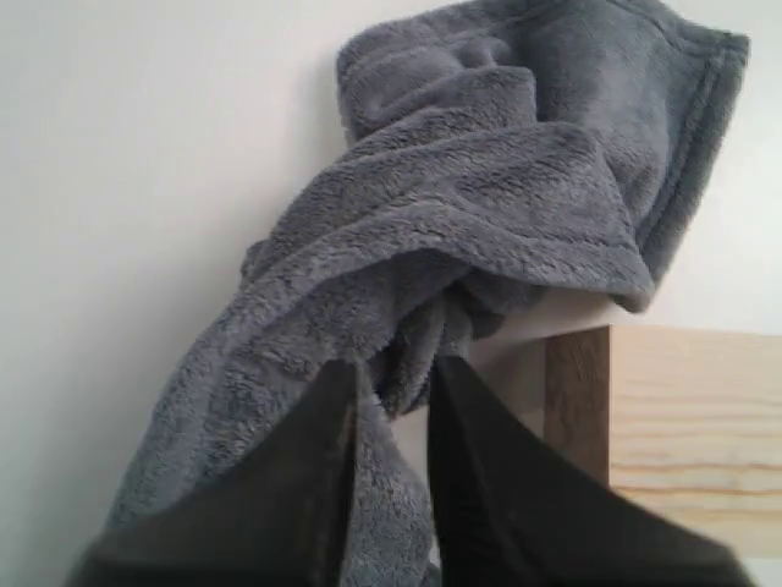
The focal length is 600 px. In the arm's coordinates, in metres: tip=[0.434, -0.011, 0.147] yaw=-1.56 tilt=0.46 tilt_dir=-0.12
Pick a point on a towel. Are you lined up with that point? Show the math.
Towel: at (464, 219)
Spot straight below the gripper: (372, 370)
Gap right in the image ≈ 0.027 m
Gap up in the image ≈ 0.054 m
Image right, in the arm's axes = (cos(yaw), sin(yaw)) = (cos(-1.56), sin(-1.56)) = (0.011, -1.000)
Image up, in the arm's axes = (-sin(yaw), cos(yaw)) = (1.000, 0.011)
Move = gap right × image right + gap up × image up = 0.027 × (0.011, -1.000) + 0.054 × (1.000, 0.011) = (0.054, -0.026) m
New position = tip + move = (0.434, -0.011) + (0.054, -0.026) = (0.488, -0.037) m
Length of the move = √(0.054² + (-0.026)²) = 0.060 m
Lined up (within 0.02 m)? 0.060 ≥ 0.02, so no
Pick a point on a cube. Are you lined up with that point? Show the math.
Cube: at (684, 429)
Spot straight below the gripper: (372, 370)
Gap right in the image ≈ 0.109 m
Gap up in the image ≈ -0.016 m
Image right, in the arm's axes = (cos(yaw), sin(yaw)) = (cos(-1.56), sin(-1.56)) = (0.011, -1.000)
Image up, in the arm's axes = (-sin(yaw), cos(yaw)) = (1.000, 0.011)
Move = gap right × image right + gap up × image up = 0.109 × (0.011, -1.000) + (-0.016) × (1.000, 0.011) = (-0.015, -0.109) m
New position = tip + move = (0.434, -0.011) + (-0.015, -0.109) = (0.419, -0.120) m
Length of the move = √((-0.015)² + (-0.109)²) = 0.110 m
Lined up (within 0.02 m)? 0.110 ≥ 0.02, so no
